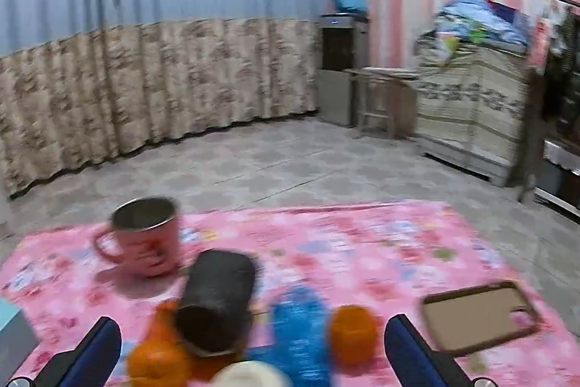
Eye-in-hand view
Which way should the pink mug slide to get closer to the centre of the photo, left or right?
right
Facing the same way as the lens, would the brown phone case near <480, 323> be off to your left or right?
right
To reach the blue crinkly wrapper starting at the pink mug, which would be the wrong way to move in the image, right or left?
left
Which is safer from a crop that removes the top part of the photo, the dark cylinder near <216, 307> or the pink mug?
the dark cylinder
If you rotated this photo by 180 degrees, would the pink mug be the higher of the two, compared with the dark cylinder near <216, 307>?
no
